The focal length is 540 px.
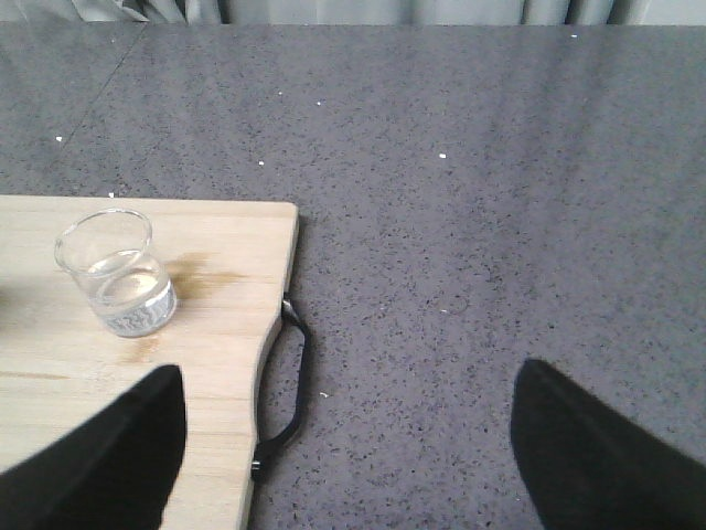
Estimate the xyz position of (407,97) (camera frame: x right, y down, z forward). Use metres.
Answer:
(0.049, -0.150, 0.524)

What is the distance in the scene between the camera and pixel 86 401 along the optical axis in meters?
0.290

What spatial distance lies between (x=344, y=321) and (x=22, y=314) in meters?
0.195

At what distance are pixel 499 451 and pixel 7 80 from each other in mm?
580

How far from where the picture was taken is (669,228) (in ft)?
1.302

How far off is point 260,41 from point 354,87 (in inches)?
5.67

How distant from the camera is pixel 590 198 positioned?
42.1 centimetres

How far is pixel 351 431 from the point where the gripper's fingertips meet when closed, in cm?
18.8

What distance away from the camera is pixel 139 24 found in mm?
635

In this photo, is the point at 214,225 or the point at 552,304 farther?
the point at 214,225

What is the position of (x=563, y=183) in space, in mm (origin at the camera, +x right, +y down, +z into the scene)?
(164, -55, 433)

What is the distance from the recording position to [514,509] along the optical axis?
267mm

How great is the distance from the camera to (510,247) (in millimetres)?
386

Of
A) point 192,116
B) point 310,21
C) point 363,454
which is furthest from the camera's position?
point 310,21

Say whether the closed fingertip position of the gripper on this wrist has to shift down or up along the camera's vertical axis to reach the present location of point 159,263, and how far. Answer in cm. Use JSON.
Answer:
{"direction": "up", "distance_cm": 2.6}

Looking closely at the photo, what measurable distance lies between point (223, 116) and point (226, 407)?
0.309 meters

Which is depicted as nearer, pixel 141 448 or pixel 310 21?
pixel 141 448

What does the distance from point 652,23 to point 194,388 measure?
629 millimetres

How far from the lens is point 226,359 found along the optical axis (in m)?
0.306

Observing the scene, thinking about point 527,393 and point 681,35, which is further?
point 681,35

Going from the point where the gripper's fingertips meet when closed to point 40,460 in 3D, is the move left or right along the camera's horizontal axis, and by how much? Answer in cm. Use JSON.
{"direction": "left", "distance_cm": 4.6}

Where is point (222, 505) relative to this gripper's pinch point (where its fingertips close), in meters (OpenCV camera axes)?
(-0.063, 0.084, 0.134)

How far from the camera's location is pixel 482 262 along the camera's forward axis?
0.377 m

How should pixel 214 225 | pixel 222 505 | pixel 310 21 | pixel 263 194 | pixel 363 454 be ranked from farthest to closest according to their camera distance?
1. pixel 310 21
2. pixel 263 194
3. pixel 214 225
4. pixel 363 454
5. pixel 222 505

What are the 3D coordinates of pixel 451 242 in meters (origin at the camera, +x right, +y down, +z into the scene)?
(0.069, -0.008, 0.391)

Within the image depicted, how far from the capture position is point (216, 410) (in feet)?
0.933

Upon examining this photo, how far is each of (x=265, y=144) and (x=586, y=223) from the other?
0.891 ft
